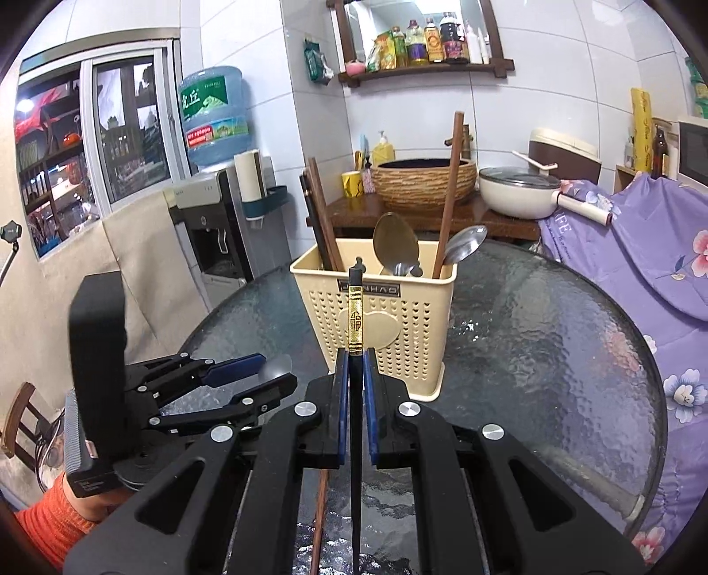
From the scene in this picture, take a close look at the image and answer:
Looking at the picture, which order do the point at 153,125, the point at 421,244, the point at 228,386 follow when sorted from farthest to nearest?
the point at 153,125, the point at 228,386, the point at 421,244

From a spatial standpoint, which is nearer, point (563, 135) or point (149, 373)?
point (149, 373)

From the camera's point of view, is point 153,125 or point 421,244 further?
point 153,125

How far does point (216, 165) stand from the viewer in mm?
841

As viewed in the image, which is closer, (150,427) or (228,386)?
(150,427)

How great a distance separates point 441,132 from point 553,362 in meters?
1.067

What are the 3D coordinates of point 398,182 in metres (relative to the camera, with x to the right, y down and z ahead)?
(0.138, -0.320, 0.798)

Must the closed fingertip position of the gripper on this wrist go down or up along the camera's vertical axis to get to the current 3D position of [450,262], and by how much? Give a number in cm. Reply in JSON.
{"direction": "up", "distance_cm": 5.5}

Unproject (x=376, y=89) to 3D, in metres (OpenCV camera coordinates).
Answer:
(0.105, -0.894, 1.004)

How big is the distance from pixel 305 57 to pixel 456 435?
1.197 metres

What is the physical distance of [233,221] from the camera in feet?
2.834

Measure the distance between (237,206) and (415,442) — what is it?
947 millimetres

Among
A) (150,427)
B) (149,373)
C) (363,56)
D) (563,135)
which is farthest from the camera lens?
(363,56)

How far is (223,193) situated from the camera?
2.608ft

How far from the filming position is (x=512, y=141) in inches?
34.89

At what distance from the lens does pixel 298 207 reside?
1042 mm

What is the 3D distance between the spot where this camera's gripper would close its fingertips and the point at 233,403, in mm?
86

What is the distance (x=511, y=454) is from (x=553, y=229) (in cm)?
81.1

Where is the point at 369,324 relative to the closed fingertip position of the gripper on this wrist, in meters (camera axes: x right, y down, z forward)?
(0.012, -0.002, 0.107)

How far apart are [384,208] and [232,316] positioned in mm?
652

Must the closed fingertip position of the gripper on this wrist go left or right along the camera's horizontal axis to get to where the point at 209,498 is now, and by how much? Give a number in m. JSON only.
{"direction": "left", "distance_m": 0.033}

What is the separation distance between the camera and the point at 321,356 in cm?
35.8

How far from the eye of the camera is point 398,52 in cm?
80.9

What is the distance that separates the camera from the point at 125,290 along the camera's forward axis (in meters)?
0.762

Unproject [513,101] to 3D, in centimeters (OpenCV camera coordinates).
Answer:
(66.2, -76.1, 78.8)

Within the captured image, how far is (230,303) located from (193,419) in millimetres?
429

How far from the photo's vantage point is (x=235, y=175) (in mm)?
811
